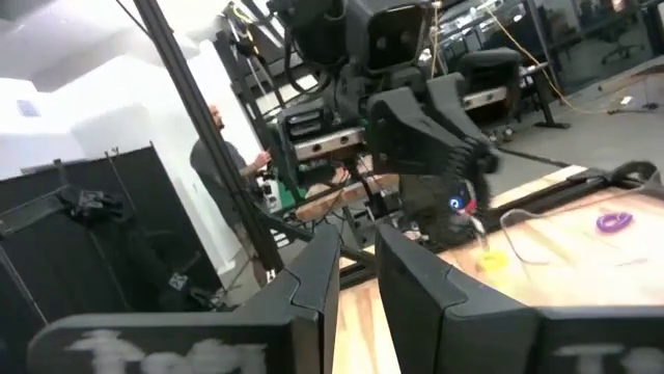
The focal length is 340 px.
[request] Camera distance of the spot at (126,191), in m? Number only.
[reply] 3.11
[request] For the spot at (494,264) and the spot at (145,105), whose distance to the camera is larger?
[reply] spot at (145,105)
[request] In terms of distance to the camera, which is greater: the spot at (137,159) or the spot at (214,228)?
[reply] spot at (214,228)
[request] quick check: the spot at (352,258) or the spot at (46,21) closer to cam?
[reply] spot at (352,258)
